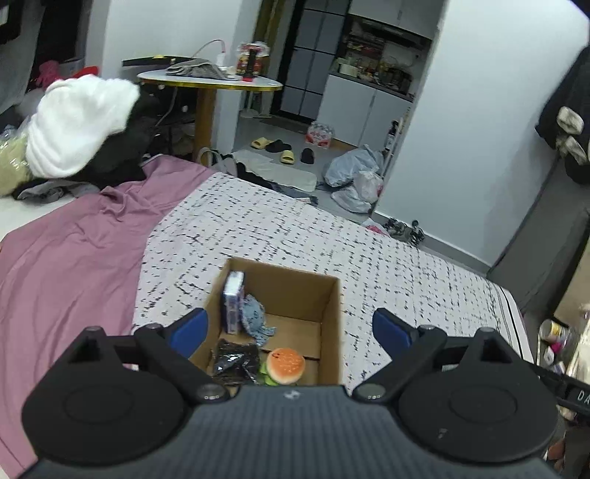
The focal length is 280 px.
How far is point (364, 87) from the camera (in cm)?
215.5
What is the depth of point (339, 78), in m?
2.188
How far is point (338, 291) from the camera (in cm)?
32.9
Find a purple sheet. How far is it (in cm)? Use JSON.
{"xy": [70, 258], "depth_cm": 38.1}
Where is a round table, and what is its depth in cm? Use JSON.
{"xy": [210, 83], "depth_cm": 66.9}
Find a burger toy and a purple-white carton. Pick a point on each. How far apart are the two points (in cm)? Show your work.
Burger toy: at (286, 366), depth ~ 29.8 cm
Purple-white carton: at (233, 302), depth ~ 32.2 cm
Offset in the image plane ~ 9.6 cm
Depth offset = 32.2 - 29.8 = 2.4 cm
Straight-line distance = sqrt(offset in the image plane**2 + depth offset**2) = sqrt(9.6**2 + 2.4**2) = 9.9 cm
